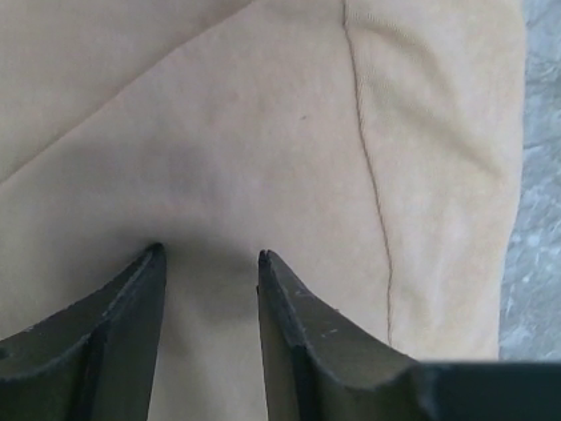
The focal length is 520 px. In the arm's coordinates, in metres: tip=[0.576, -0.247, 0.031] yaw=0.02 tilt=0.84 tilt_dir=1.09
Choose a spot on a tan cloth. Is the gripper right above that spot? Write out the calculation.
Tan cloth: at (69, 71)
Going straight down, the gripper lands at: (198, 253)
Error right in the image ≈ -0.035 m
Error up in the image ≈ 0.052 m
Image right, in the arm's axes = (cos(yaw), sin(yaw)) = (cos(0.02), sin(0.02)) = (1.000, 0.020)
Image up, in the arm's axes = (-sin(yaw), cos(yaw)) = (-0.020, 1.000)
Move = error right · image right + error up · image up = -0.035 · (1.000, 0.020) + 0.052 · (-0.020, 1.000) = (-0.036, 0.051) m
New position = tip + move = (0.576, -0.247) + (-0.036, 0.051) = (0.540, -0.196) m
Distance to move = √((-0.036)² + 0.051²) = 0.062 m
Lined up (within 0.02 m)? 0.062 ≥ 0.02, so no
